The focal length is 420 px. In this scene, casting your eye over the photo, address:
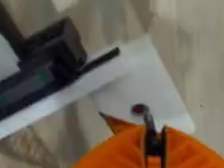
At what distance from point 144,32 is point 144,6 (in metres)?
0.023

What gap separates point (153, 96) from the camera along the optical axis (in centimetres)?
21.3

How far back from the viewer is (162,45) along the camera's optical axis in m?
0.392

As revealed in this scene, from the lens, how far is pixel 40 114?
199 mm

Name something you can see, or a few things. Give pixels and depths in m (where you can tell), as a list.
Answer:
- thin dark screw (149,129)
- white holder (120,73): 0.199 m

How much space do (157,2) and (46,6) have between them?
98mm

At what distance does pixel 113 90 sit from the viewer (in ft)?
0.691

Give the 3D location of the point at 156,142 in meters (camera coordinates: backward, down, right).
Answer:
(-0.184, 0.026, 0.020)

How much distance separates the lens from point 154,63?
20.6cm

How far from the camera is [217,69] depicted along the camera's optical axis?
1.309ft

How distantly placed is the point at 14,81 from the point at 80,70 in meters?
0.030

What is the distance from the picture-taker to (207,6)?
382mm

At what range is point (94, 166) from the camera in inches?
6.68

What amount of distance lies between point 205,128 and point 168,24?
111 millimetres

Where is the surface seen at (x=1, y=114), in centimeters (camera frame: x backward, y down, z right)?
(-19.8, 1.4, -5.0)
